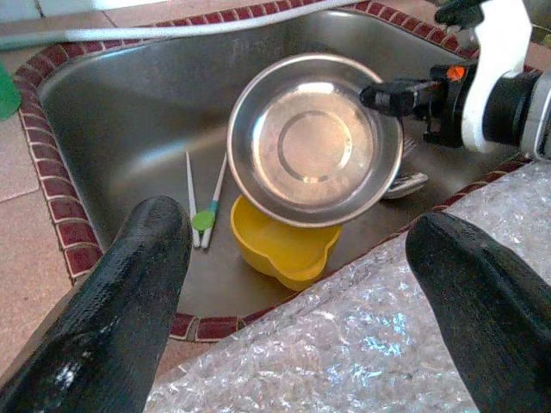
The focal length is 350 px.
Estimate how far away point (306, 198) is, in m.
0.34
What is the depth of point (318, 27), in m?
0.46
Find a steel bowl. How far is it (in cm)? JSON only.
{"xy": [314, 157], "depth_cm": 34.6}
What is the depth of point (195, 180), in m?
0.43
